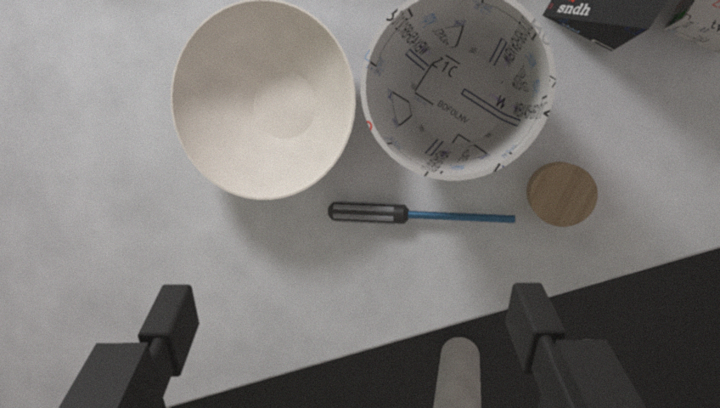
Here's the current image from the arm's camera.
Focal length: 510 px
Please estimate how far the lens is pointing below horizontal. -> 75°
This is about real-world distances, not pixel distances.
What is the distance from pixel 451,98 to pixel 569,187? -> 9.7 cm
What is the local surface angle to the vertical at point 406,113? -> 17°
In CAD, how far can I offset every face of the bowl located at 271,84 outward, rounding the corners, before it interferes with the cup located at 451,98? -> 1.8 cm
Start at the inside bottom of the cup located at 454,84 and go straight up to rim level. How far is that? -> 9.8 cm
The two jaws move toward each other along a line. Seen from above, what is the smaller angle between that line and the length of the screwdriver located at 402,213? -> 1°
